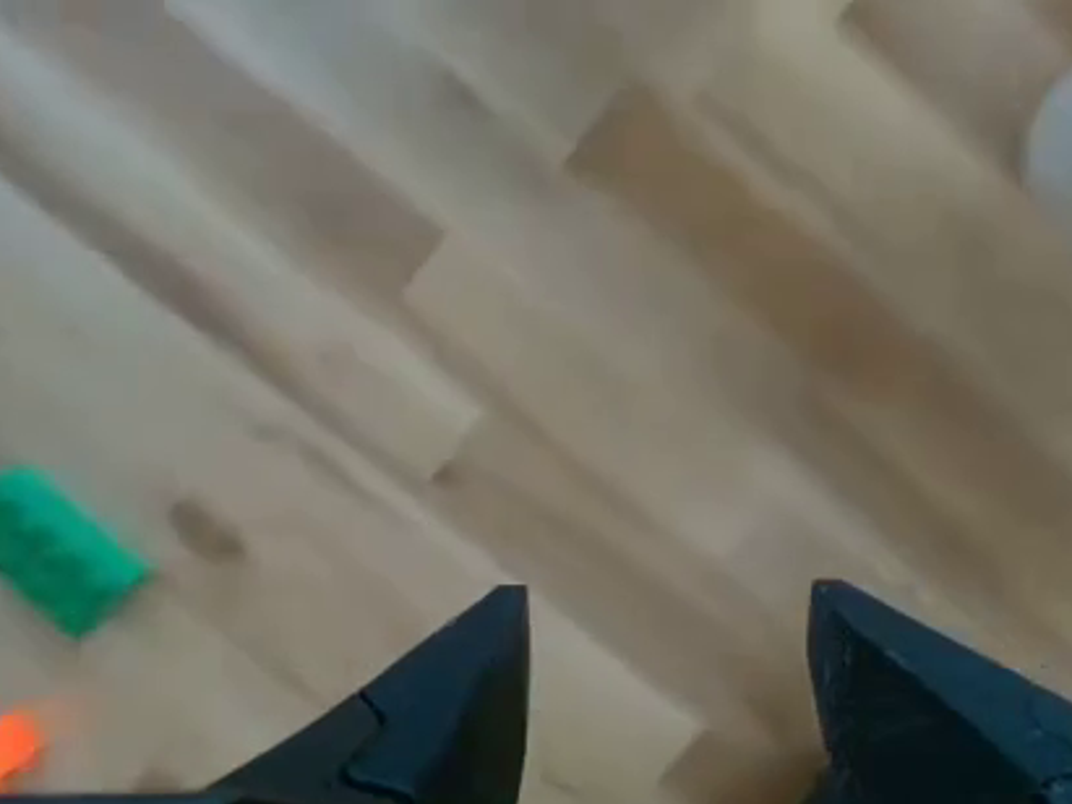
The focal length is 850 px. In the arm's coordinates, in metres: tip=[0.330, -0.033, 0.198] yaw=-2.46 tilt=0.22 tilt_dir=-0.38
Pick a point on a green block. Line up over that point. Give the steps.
Green block: at (74, 572)
Spot straight below the gripper: (689, 426)
Gap right in the image ≈ -0.229 m
Gap up in the image ≈ -0.055 m
Image right, in the arm's axes = (cos(yaw), sin(yaw)) = (cos(-2.46), sin(-2.46)) = (-0.777, -0.630)
Image up, in the arm's axes = (-sin(yaw), cos(yaw)) = (0.630, -0.777)
Move = gap right * image right + gap up * image up = -0.229 * (-0.777, -0.630) + (-0.055) * (0.630, -0.777) = (0.143, 0.187) m
Goal = tip + move = (0.330, -0.033) + (0.143, 0.187) = (0.473, 0.154) m
Length of the move = sqrt(0.143^2 + 0.187^2) = 0.235 m
Already lined up (within 0.02 m)? 0.235 >= 0.02, so no
